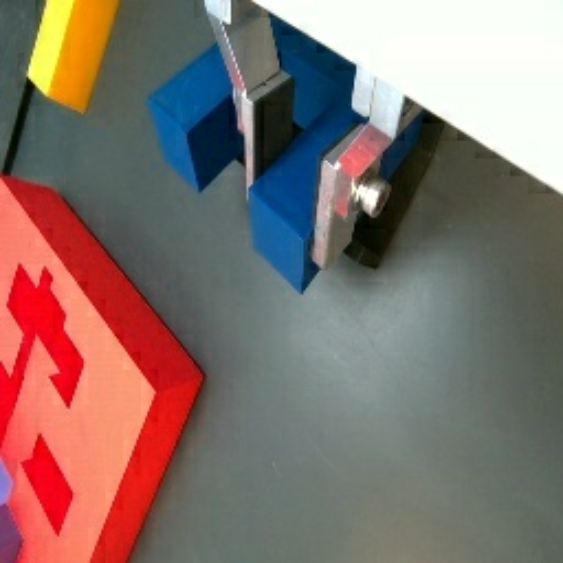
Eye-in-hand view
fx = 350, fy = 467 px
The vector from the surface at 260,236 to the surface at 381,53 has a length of 104 mm.
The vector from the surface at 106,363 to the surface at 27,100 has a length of 291 mm.
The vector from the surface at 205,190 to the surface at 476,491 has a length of 230 mm.
